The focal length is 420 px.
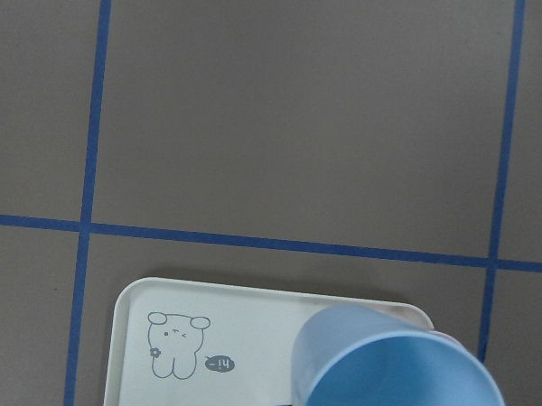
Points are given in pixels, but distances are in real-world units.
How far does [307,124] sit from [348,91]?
5.2 cm

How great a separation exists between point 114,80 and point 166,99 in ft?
0.17

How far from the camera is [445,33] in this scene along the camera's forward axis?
1.365ft

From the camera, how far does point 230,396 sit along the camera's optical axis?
409 millimetres

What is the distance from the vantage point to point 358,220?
415mm

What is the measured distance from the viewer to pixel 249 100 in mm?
409

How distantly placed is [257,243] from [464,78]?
0.26 m

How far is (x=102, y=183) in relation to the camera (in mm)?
403

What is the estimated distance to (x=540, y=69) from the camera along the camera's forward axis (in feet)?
1.38

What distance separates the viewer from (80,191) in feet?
1.32

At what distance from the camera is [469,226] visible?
42.0 cm

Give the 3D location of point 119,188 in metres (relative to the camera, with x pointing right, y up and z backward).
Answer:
(-0.146, 0.014, -0.404)

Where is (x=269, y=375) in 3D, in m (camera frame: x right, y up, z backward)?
(-0.001, -0.169, -0.411)

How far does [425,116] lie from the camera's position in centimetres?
41.7

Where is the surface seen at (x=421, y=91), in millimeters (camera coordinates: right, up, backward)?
(148, 110, -416)

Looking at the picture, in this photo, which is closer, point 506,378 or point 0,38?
point 0,38

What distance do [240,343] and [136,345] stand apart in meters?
0.10

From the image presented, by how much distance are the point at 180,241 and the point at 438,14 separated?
338 mm

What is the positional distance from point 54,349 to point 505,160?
480 millimetres
